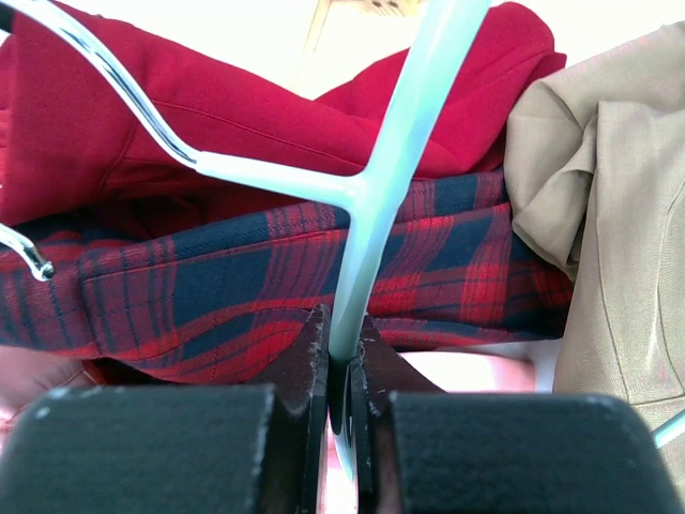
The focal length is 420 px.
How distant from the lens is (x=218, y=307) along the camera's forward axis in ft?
0.660

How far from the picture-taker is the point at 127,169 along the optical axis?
0.198 meters

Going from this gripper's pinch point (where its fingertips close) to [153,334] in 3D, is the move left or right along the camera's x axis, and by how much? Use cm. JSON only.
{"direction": "left", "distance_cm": 8.1}

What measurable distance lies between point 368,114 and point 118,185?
0.197 meters

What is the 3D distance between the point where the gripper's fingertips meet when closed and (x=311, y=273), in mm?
71

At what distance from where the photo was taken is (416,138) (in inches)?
2.66

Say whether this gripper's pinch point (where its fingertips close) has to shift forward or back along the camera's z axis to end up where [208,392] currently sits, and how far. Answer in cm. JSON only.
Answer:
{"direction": "back", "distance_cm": 11.6}

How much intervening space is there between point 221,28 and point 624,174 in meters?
0.512

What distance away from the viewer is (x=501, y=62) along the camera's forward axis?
0.318 metres

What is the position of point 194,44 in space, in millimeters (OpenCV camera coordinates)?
(-205, -279, 563)

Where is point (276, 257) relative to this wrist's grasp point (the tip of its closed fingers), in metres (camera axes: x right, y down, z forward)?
(-0.030, -0.015, 0.046)

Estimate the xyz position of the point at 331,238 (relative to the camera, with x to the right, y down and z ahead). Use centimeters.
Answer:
(-0.7, -0.7, 21.0)

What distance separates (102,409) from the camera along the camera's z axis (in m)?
0.033

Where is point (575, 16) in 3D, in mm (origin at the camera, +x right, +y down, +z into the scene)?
(193, -196, 349)

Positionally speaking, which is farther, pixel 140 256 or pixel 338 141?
pixel 338 141

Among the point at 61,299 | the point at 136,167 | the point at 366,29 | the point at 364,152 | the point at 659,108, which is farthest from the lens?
the point at 366,29

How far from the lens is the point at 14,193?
0.187 m

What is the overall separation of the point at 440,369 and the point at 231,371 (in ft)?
0.527

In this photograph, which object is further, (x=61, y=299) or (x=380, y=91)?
(x=380, y=91)

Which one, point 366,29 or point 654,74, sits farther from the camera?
point 366,29

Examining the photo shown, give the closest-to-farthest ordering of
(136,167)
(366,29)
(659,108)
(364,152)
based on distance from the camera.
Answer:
(136,167) < (364,152) < (659,108) < (366,29)

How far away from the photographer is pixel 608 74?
30.7cm

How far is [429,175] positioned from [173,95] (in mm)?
162

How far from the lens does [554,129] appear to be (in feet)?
1.043

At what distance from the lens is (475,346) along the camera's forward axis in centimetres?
33.5

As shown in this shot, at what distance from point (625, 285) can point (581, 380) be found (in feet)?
0.231

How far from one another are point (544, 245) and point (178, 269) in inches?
10.41
